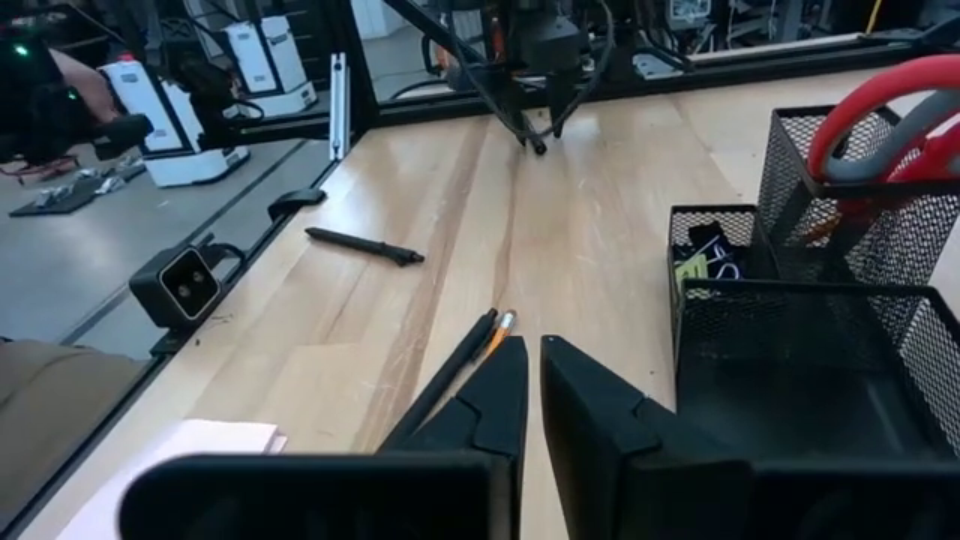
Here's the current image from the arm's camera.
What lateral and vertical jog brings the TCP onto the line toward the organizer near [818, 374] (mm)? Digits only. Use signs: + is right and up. 159, -77
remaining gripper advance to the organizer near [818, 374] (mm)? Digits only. 112
